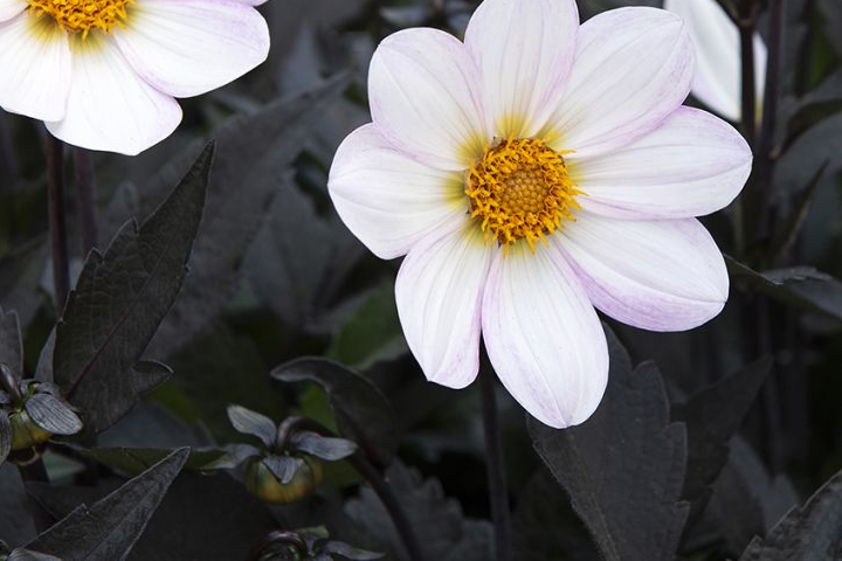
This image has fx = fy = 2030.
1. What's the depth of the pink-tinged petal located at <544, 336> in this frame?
14.9 inches
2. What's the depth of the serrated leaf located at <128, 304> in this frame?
15.2 inches
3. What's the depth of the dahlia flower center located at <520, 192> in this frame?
15.3 inches
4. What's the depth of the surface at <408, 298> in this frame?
14.7 inches
